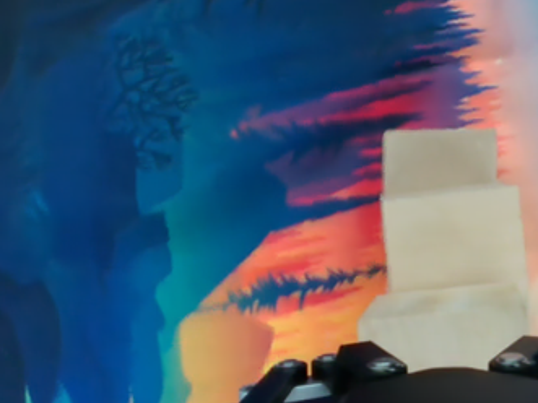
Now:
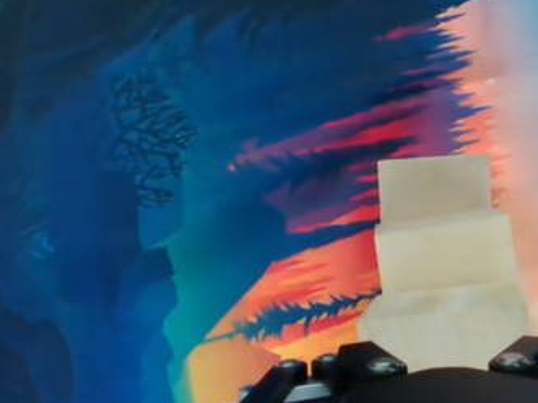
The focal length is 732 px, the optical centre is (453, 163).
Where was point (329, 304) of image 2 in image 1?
[325, 278]
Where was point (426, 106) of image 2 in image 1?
[432, 82]
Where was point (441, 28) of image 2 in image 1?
[451, 4]
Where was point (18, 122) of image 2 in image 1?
[17, 77]
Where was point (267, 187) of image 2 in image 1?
[268, 156]
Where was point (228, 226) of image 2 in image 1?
[227, 193]
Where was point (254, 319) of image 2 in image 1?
[248, 290]
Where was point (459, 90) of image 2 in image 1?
[466, 68]
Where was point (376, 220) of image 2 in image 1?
[377, 194]
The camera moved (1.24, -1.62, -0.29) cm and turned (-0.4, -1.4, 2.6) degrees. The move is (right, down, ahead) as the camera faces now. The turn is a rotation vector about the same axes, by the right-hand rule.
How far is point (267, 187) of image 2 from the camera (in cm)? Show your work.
Same point in image 1: (268, 156)
Lens distortion: small
Corrected for the turn = (268, 156) rotated by (0.4, 1.4, -2.6) degrees = (287, 159)
Disparity in y = 159 - 187 = -28 px
Pixels from centre = 159 - 163 = -4 px
Depth = (focal length · move down - pixels from centre · move ahead) / disparity = (732 · (-1.62) - (-4) · (-0.29)) / (-28) = (-1185.84 - 1.16) / (-28) = -1187 / (-28) = 42.4 cm
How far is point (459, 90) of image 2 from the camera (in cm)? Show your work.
Same point in image 1: (466, 68)
Lens distortion: small
Corrected for the turn = (466, 68) rotated by (0.4, 1.4, -2.6) degrees = (479, 62)
Disparity in y = 62 - 90 = -28 px
Pixels from centre = 62 - 163 = -101 px
Depth = (focal length · move down - pixels from centre · move ahead) / disparity = (732 · (-1.62) - (-101) · (-0.29)) / (-28) = (-1185.84 - 29.29) / (-28) = -1215.13 / (-28) = 43.4 cm
